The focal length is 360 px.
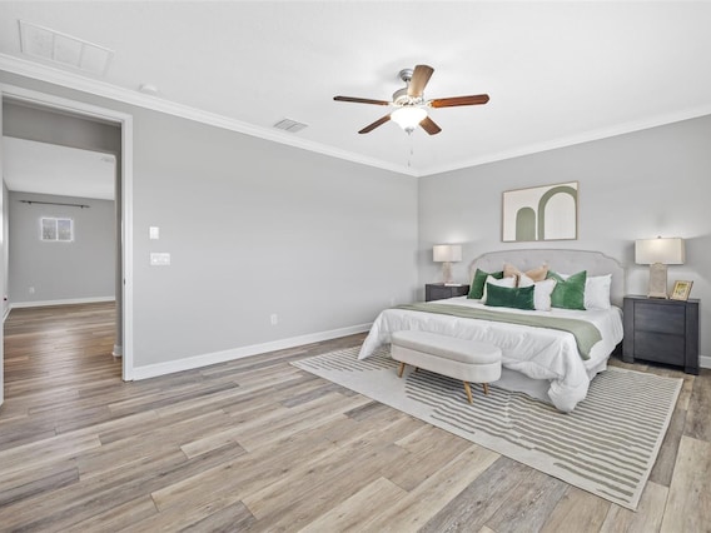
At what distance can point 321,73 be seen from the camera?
3077mm

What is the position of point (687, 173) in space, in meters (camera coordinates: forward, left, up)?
(3.70, -3.59, 1.01)

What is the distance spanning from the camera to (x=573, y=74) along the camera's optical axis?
298 centimetres

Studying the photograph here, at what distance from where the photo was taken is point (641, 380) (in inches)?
127

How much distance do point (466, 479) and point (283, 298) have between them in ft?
10.7

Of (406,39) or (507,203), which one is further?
(507,203)

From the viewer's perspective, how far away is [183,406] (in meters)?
2.97

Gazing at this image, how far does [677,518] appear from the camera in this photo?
5.10ft

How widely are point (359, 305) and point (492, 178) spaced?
281 centimetres

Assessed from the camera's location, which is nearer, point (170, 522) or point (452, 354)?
point (170, 522)

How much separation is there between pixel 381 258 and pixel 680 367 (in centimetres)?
393

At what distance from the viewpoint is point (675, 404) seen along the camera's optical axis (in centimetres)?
272

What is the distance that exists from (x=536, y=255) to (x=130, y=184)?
191 inches

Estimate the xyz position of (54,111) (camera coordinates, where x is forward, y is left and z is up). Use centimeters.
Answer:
(358, 286, 148)

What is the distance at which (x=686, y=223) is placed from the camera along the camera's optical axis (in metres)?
3.72

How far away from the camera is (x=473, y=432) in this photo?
2.40 metres

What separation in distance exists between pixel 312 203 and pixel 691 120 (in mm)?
4425

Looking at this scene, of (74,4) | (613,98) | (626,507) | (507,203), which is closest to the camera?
(626,507)

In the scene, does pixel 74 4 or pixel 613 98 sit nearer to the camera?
pixel 74 4

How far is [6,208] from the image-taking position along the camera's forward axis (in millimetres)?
8169

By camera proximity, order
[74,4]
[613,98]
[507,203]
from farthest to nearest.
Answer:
[507,203] → [613,98] → [74,4]

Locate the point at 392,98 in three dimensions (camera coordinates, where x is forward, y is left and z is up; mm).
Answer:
(3287, -345, 1544)

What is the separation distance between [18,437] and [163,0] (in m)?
2.99
